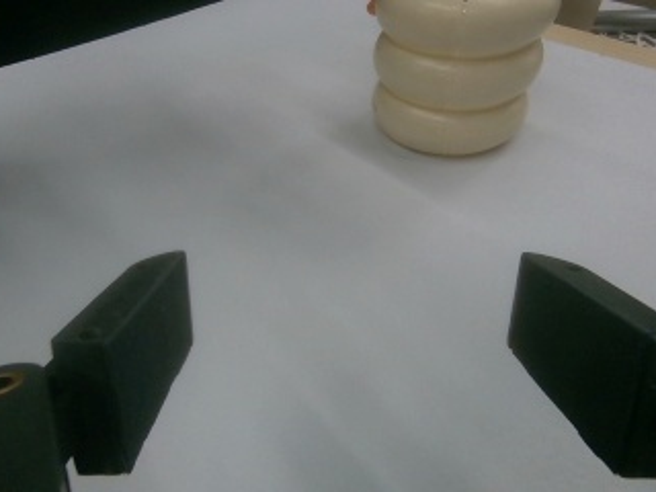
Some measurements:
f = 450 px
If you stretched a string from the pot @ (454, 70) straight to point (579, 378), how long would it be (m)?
0.210 m
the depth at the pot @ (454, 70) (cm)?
25.2 cm
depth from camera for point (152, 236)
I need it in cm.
25.3 cm
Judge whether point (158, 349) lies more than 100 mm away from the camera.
no
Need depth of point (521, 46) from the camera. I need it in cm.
24.6 cm
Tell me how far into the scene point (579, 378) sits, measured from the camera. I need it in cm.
8.3 cm
